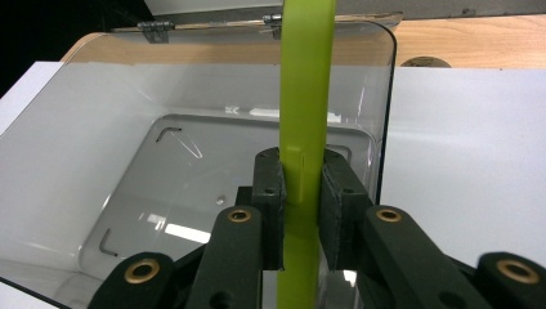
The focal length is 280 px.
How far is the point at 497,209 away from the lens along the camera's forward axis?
0.177 meters

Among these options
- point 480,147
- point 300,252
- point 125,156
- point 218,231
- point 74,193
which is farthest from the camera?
point 125,156

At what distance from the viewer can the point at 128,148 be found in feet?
0.885

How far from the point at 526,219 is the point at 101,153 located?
12.46 inches

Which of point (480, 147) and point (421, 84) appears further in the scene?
point (421, 84)

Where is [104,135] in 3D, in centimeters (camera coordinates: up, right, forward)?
(1.6, -14.8, 24.5)

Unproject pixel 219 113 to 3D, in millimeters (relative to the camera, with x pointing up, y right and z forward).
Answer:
(40, -53, 280)

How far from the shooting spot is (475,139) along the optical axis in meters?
0.204

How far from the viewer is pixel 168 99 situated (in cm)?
30.9

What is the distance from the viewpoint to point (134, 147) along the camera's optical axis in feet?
0.910

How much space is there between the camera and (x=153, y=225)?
231 millimetres

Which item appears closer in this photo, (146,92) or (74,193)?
(74,193)

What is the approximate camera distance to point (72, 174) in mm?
222

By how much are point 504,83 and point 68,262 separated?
1.246 ft

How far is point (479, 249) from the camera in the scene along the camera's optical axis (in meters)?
0.168

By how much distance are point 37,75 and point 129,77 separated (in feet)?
0.907
